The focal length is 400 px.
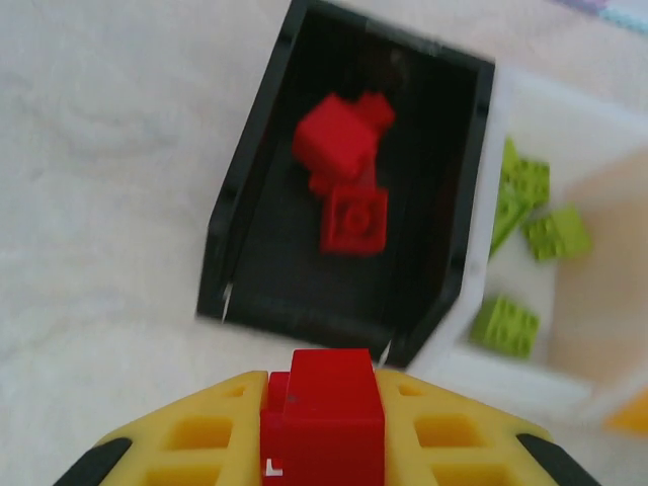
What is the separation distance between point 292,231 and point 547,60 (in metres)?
0.271

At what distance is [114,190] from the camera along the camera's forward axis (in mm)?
249

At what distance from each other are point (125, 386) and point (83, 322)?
0.044 metres

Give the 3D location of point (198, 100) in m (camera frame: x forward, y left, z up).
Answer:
(0.272, 0.082, 0.099)

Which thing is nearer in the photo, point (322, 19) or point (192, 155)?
point (322, 19)

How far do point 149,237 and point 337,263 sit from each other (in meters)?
0.119

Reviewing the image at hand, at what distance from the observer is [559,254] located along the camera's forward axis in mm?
259

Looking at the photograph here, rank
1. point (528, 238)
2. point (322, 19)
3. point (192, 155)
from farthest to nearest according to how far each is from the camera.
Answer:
point (528, 238) → point (192, 155) → point (322, 19)

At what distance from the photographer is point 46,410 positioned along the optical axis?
215 millimetres

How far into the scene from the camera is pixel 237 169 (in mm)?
183

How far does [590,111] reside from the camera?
0.232 m

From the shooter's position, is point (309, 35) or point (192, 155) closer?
point (309, 35)

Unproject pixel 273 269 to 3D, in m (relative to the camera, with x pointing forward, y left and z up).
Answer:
(0.251, 0.028, -0.016)

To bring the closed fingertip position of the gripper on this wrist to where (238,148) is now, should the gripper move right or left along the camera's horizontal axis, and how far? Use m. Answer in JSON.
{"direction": "left", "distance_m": 0.038}

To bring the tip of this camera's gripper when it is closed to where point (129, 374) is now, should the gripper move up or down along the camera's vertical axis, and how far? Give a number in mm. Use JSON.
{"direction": "down", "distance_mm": 39}

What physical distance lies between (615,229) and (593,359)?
0.083 metres

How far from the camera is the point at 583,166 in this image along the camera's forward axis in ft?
0.903

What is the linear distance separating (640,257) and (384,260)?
0.483ft

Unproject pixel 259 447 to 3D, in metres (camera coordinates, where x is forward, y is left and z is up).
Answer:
(0.061, 0.009, -0.031)

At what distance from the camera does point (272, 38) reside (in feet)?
0.963

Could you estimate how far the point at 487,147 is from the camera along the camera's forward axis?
0.209 meters

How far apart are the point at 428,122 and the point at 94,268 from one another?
0.234 metres

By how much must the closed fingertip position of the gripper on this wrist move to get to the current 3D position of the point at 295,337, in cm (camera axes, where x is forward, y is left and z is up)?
(12.4, 1.3, -1.6)

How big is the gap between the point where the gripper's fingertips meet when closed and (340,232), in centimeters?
14.0

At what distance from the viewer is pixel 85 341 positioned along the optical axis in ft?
0.742

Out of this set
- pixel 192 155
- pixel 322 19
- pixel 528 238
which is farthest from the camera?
pixel 528 238

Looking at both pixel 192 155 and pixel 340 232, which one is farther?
pixel 192 155
